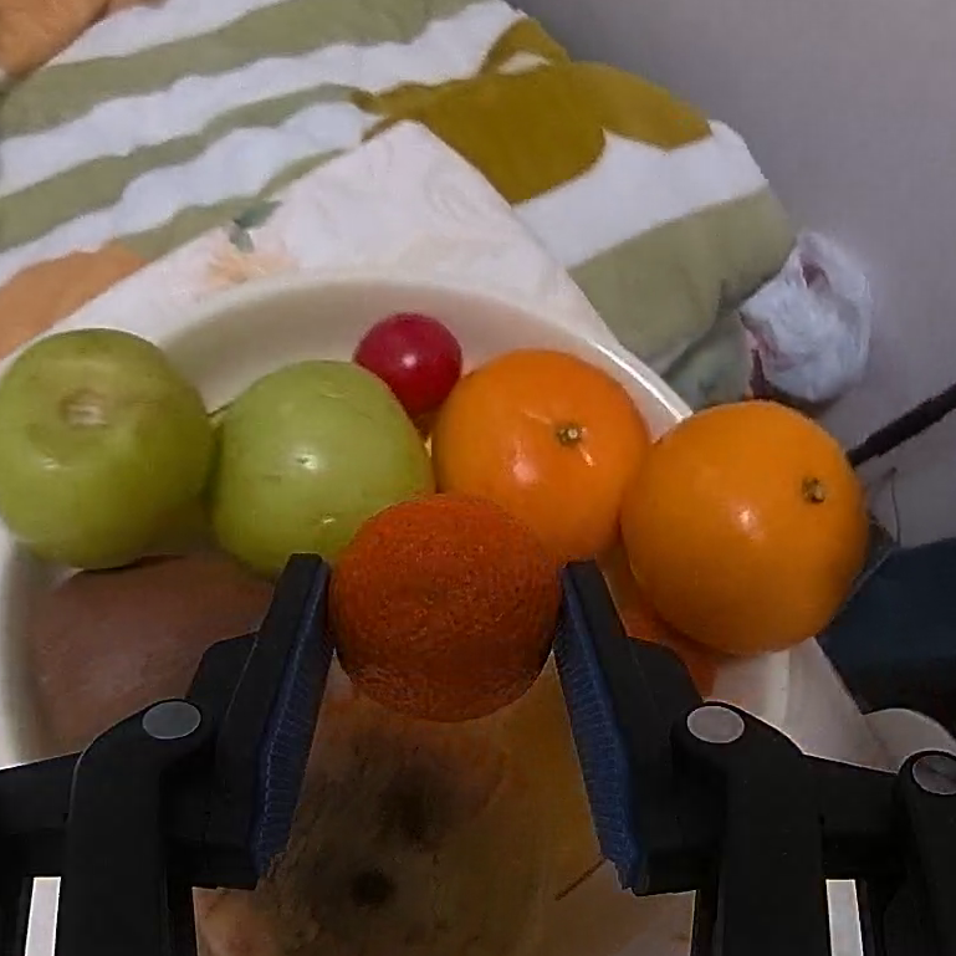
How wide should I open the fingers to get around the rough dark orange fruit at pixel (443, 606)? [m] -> I'd put it at 0.033 m.
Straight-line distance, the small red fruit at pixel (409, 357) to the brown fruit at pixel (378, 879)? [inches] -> Best guess: 5.0 in.
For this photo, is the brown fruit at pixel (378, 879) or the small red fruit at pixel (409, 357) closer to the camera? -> It looks like the brown fruit is nearer.
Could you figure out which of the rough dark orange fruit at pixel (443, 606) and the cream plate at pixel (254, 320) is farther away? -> I think the cream plate.
